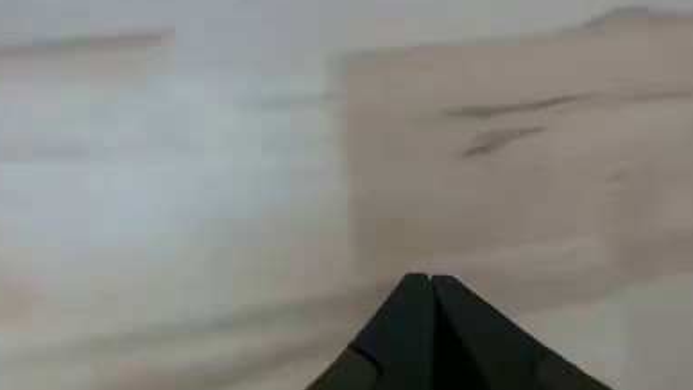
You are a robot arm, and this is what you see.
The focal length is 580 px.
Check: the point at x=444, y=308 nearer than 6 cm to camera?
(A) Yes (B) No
B
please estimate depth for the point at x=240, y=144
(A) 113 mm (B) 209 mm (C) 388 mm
A
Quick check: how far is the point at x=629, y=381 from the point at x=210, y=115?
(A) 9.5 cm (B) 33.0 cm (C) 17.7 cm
A
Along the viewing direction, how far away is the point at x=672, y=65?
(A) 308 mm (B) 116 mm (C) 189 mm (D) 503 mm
B
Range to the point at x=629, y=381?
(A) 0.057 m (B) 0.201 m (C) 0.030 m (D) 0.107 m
D
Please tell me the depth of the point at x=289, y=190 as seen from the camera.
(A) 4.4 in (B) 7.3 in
A
